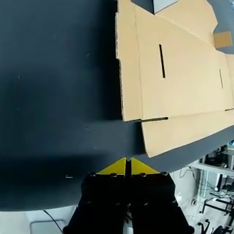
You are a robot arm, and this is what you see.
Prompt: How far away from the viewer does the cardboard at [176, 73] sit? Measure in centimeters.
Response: 17.9 cm

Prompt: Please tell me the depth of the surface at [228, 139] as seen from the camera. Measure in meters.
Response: 0.291 m

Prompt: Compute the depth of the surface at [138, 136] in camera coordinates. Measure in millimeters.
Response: 152 mm

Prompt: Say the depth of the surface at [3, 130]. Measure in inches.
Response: 3.6 in

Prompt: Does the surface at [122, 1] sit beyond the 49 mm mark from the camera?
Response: yes

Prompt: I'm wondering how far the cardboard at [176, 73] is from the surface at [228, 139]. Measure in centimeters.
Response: 25.1 cm

